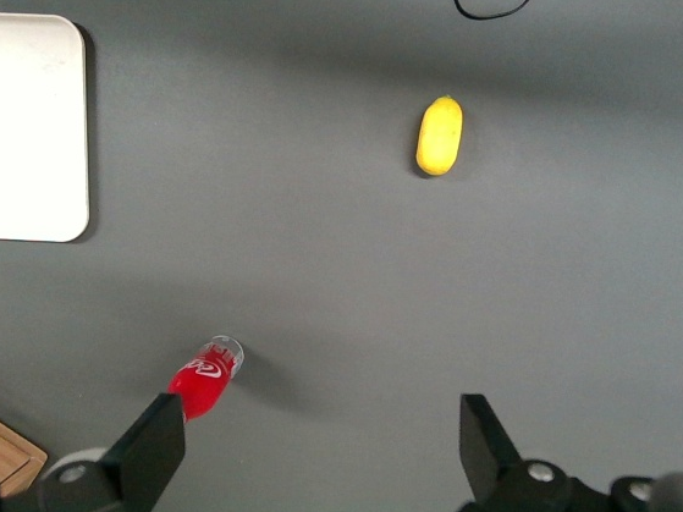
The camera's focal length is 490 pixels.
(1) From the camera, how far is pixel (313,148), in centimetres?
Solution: It's roughly 56.2 centimetres from the lens.
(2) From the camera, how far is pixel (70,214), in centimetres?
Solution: It's roughly 58.0 centimetres from the lens.
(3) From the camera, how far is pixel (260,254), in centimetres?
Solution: It's roughly 58.7 centimetres from the lens.
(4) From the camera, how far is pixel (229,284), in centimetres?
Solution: It's roughly 59.4 centimetres from the lens.
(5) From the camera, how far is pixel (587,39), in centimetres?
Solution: It's roughly 53.4 centimetres from the lens.
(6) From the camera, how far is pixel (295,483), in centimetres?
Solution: It's roughly 64.7 centimetres from the lens.
